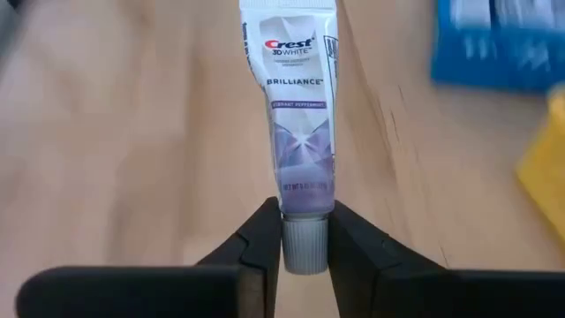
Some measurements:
1. Tell me the distance between the camera and the surface at [97, 146].
A: 20.9 cm
B: 45.4 cm
C: 98.6 cm
A: 20.9 cm
2. Farther one, the surface at [87, 148] or the surface at [498, 147]?
A: the surface at [87, 148]
B: the surface at [498, 147]
A: the surface at [87, 148]
3. Out of the surface at [349, 295] and the surface at [170, 70], which is closer in?
A: the surface at [349, 295]
B: the surface at [170, 70]
A: the surface at [349, 295]
4. Need depth of the surface at [234, 64] from the camera.
A: 22.6 cm
B: 15.2 cm
A: 22.6 cm
5. how far the surface at [170, 70] from the surface at [349, 295]
A: 6.7 cm
B: 21.8 cm
C: 12.1 cm
B: 21.8 cm
6. What depth would a depth sensor at the camera report for the surface at [387, 65]?
A: 20.6 cm
B: 12.5 cm
C: 7.6 cm
A: 20.6 cm
7. What distance is there between the surface at [234, 64] and the surface at [498, 147]?
A: 18.8 cm
B: 9.5 cm
C: 37.5 cm
A: 18.8 cm
